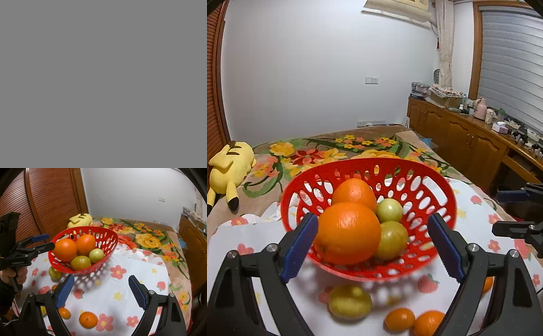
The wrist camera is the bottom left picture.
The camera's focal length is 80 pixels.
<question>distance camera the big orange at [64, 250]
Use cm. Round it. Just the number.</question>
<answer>22</answer>
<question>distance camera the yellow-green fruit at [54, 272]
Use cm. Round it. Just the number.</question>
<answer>24</answer>
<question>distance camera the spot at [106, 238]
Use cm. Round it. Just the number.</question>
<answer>30</answer>
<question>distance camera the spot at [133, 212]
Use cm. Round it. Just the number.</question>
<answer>165</answer>
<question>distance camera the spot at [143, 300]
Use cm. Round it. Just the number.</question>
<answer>6</answer>
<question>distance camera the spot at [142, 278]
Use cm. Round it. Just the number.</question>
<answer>22</answer>
